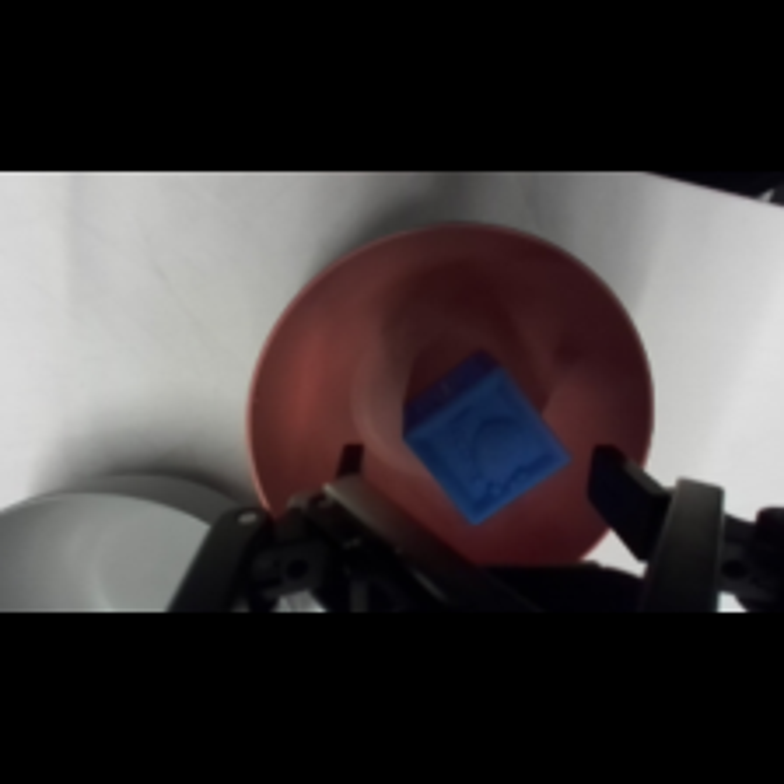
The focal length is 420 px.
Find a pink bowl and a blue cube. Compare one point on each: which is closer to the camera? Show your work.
Pink bowl: at (316, 376), depth ≈ 21.6 cm
Blue cube: at (484, 439), depth ≈ 18.5 cm
Depths: 18.5 < 21.6
Closer to the camera: blue cube
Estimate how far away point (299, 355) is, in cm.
19.6
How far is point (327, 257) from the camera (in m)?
0.219
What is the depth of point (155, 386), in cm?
23.1
